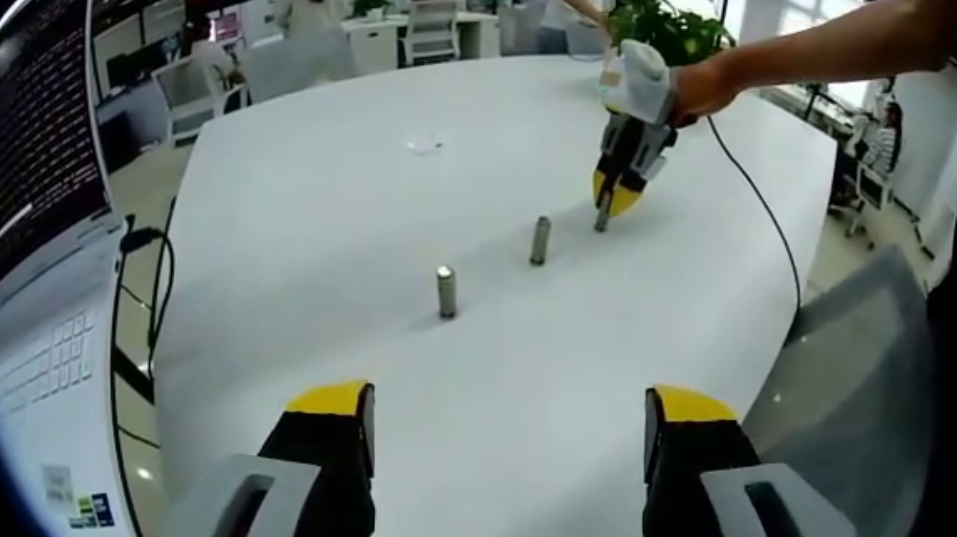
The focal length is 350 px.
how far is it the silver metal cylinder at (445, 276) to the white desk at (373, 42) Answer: My estimate is 289.3cm.
